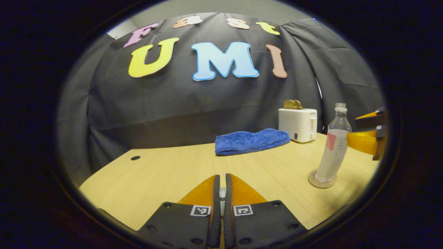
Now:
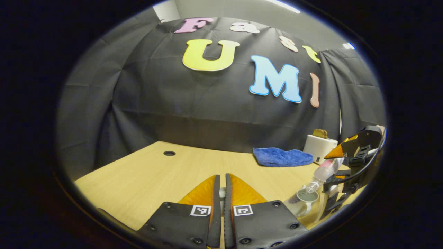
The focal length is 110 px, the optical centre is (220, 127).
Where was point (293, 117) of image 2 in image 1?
[254, 93]
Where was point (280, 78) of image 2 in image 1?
[227, 57]
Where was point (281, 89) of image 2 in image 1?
[230, 67]
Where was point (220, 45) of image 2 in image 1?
[160, 46]
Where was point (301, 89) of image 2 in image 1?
[256, 62]
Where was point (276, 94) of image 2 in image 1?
[225, 74]
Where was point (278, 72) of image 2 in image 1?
[224, 52]
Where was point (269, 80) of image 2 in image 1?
[214, 63]
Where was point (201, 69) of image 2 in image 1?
[144, 74]
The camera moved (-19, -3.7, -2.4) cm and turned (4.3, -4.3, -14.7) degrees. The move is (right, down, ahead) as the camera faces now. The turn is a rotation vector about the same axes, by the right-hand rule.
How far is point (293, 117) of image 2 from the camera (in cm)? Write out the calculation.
Match in image 1: (254, 93)
Lens distortion: too large to triangulate
Depth ≈ 58.9 cm
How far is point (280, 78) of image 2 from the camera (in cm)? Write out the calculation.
Match in image 1: (227, 57)
Lens distortion: too large to triangulate
Depth ≈ 56.0 cm
